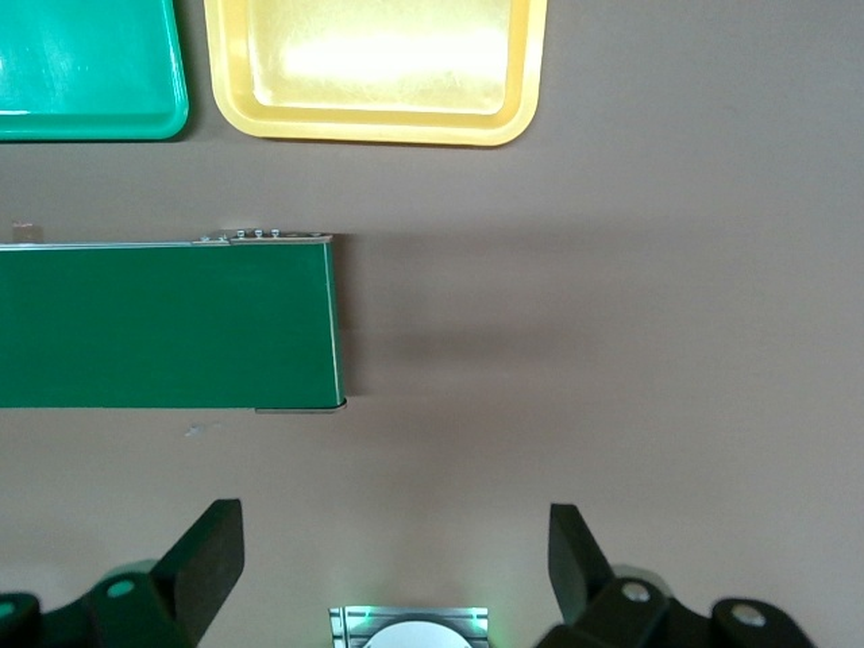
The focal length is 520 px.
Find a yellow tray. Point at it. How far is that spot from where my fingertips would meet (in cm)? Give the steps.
Where the fingertips would meet: at (401, 516), depth ≈ 16.4 cm
Yellow tray: at (370, 70), depth ≈ 44.0 cm
Ahead = object depth - fingertip depth = 44.0 - 16.4 = 27.6 cm
Right of the fingertips ≈ -4.4 cm
Down from the fingertips ≈ -27.6 cm
Distance = sqrt(ahead^2 + right^2 + down^2) = sqrt(27.6^2 + (-4.4)^2 + (-27.6)^2) = 39.3 cm
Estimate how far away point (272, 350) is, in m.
0.46
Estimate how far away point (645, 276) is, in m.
0.49
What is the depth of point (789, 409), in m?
0.54
